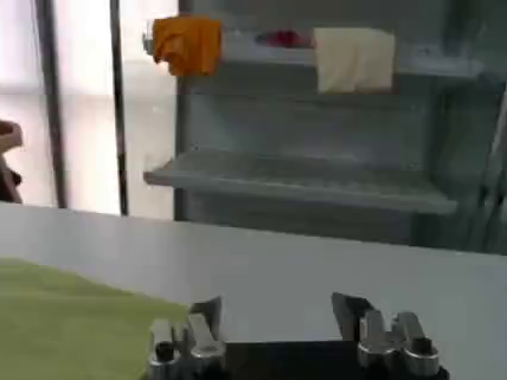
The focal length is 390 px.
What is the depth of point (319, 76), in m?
1.024
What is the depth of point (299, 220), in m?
1.529
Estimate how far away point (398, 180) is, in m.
1.285
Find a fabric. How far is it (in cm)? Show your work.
Location: (354, 50)
Edge pixels: (316, 60), (393, 60)
Size in the image = 393 − 316 = 77 px
Actual size ≈ 19.6 cm
Distance from the camera = focal length × actual size / size in the image = 390 × 19.6 / 77 = 99.3 cm
